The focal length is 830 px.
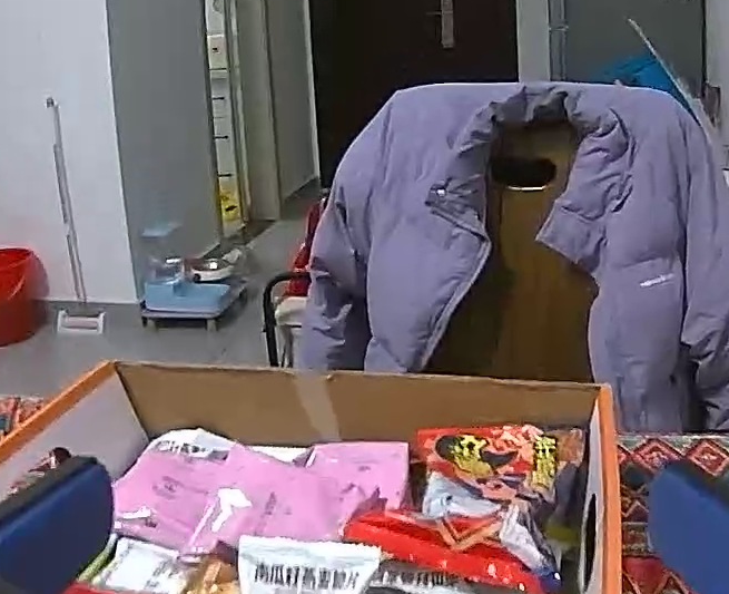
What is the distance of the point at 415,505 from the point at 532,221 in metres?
0.73

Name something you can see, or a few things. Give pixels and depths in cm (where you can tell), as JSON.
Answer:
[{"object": "open cardboard box", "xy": [589, 537]}, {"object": "purple jacket", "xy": [649, 256], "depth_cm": 104.3}, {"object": "red packet", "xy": [494, 470], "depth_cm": 43.8}]

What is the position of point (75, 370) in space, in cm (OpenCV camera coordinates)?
(-96.0, 24.7, 263.1)

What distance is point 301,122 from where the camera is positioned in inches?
186.08

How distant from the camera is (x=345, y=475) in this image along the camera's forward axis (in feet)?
1.51

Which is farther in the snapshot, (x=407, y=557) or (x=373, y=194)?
(x=373, y=194)

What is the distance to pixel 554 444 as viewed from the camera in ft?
1.51

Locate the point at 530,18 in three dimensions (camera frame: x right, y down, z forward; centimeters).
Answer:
(92.3, -155.2, 438.7)

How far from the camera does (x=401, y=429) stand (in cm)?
51.3

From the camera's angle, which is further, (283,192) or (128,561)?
(283,192)

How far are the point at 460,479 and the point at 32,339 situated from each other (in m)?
2.77

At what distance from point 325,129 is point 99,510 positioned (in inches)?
191.04

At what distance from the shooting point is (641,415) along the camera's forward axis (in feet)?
3.39

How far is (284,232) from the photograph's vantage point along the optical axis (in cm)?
406.0

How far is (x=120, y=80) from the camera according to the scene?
2752mm

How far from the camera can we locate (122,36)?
2719 mm

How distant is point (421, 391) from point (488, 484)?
0.10 meters

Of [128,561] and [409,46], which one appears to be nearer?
[128,561]
